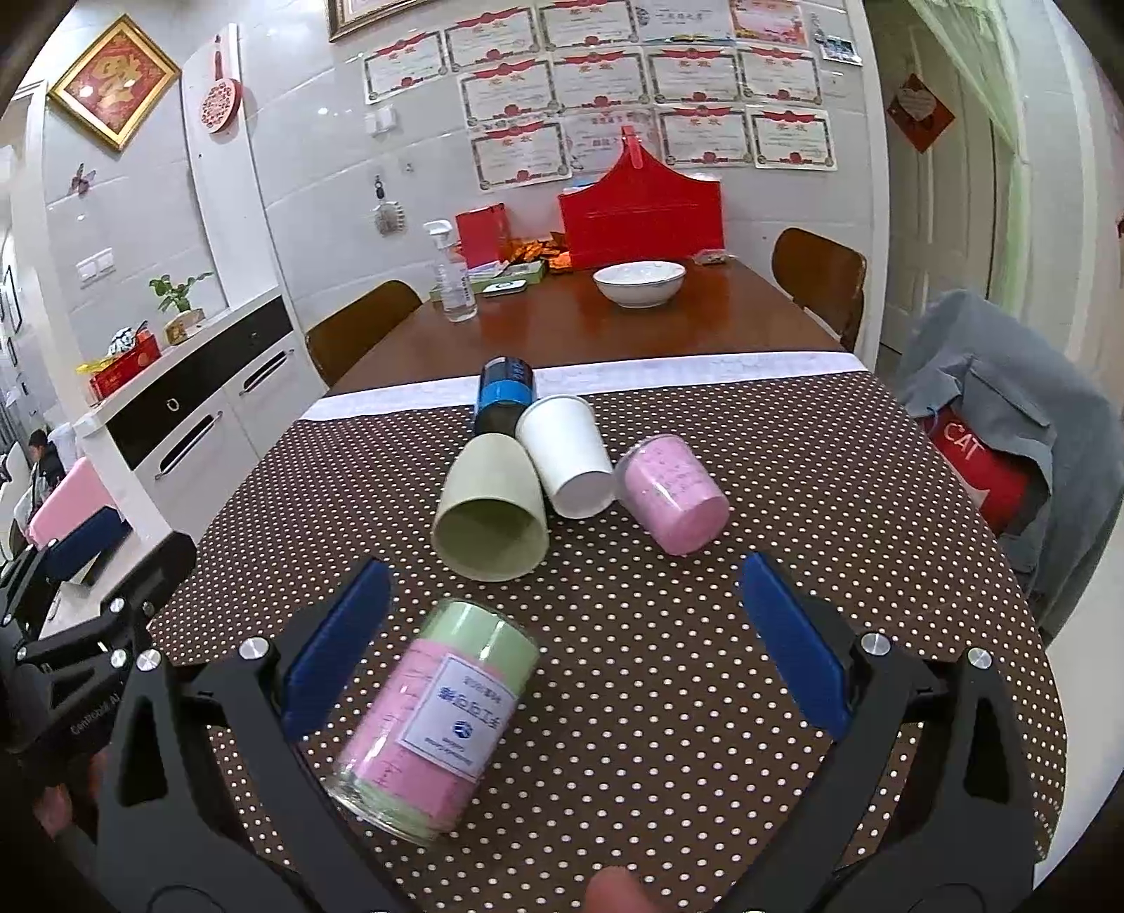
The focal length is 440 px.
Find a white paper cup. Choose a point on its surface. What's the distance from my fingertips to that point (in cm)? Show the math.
Where the fingertips would meet: pixel (568, 553), depth: about 12.9 cm
White paper cup: pixel (556, 429), depth: about 34.6 cm
Ahead = object depth - fingertip depth = 34.6 - 12.9 = 21.7 cm
Right of the fingertips: about -0.8 cm
Down from the fingertips: about -4.0 cm
Distance = sqrt(ahead^2 + right^2 + down^2) = sqrt(21.7^2 + (-0.8)^2 + (-4.0)^2) = 22.1 cm
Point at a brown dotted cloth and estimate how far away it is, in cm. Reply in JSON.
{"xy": [657, 749], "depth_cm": 18.4}
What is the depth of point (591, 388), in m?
0.517
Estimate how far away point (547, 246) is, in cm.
112.3
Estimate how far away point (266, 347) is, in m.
1.241
